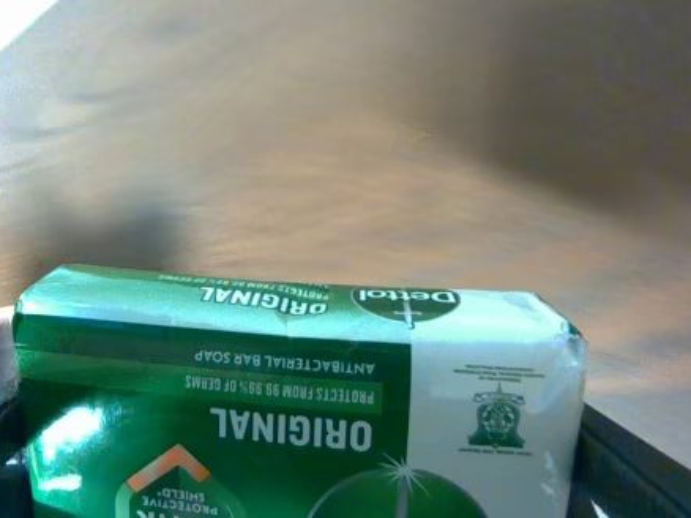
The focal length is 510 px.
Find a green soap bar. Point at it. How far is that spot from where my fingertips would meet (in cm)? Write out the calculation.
Where the fingertips would meet: at (281, 419), depth ≈ 9.5 cm
Green soap bar: at (303, 392), depth ≈ 7.2 cm
Ahead = object depth − fingertip depth = 7.2 − 9.5 = -2.3 cm
Right of the fingertips ≈ 0.3 cm
Down from the fingertips ≈ -1.2 cm
Total distance = √(ahead² + right² + down²) = √((-2.3)² + 0.3² + (-1.2)²) = 2.6 cm
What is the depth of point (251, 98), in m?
0.292
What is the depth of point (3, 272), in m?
0.447
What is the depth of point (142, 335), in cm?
7.4
